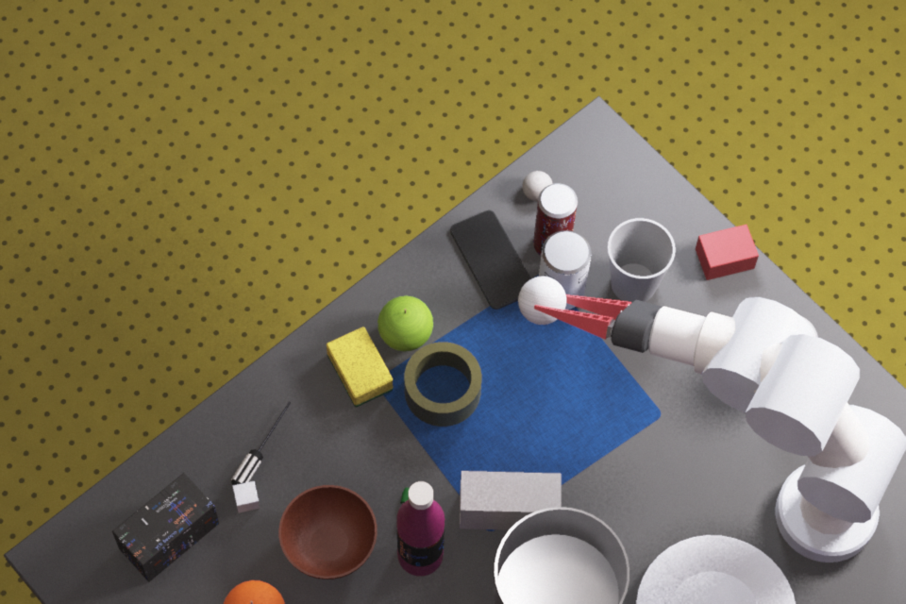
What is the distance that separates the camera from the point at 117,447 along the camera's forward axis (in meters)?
3.661

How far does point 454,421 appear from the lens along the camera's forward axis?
9.135ft

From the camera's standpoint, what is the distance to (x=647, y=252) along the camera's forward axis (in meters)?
2.870

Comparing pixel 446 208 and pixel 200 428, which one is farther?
pixel 446 208

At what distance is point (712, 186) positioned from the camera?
390.7 centimetres

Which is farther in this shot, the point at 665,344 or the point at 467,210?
the point at 467,210

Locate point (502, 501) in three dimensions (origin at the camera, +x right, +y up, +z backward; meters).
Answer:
(0.064, -0.257, -2.674)

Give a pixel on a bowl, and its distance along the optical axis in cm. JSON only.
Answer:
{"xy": [327, 531], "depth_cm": 272.4}

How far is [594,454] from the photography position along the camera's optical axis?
9.125 ft

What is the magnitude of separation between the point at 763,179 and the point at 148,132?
1.167 metres

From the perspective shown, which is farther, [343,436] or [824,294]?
[824,294]

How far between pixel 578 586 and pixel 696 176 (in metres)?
1.392

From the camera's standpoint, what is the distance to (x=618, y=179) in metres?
2.962

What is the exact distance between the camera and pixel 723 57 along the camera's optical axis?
4.030 metres

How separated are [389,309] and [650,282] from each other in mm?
354

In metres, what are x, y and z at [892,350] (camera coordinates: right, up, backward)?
(0.797, -0.088, -3.767)

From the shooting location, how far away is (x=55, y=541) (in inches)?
106.96

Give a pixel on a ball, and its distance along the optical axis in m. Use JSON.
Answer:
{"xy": [535, 184], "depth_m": 2.910}

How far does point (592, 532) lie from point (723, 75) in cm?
155.6
